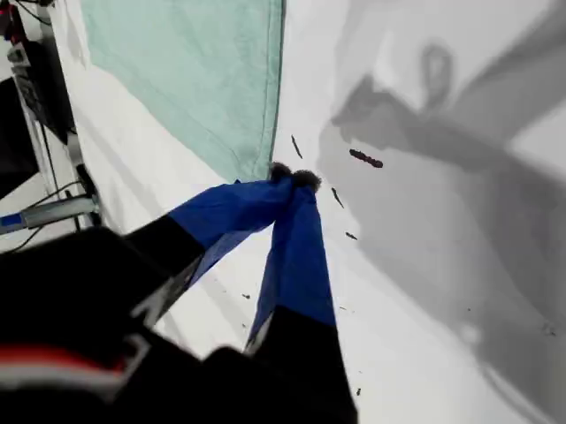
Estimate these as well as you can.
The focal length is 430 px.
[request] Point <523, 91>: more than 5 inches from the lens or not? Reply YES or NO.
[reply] NO
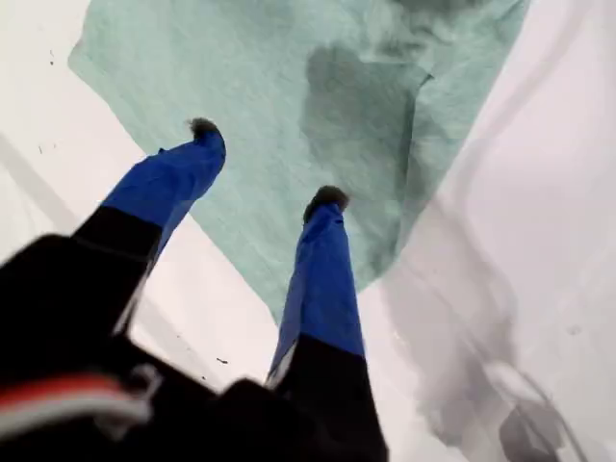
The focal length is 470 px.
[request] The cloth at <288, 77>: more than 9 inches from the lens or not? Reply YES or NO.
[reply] YES
